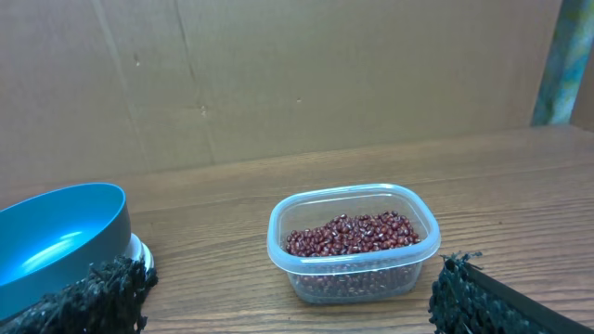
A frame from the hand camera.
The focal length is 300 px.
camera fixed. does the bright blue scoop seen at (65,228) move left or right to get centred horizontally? right
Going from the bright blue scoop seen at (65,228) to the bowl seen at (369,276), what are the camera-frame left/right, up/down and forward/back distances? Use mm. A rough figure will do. right by 353, then down by 19, then back by 109
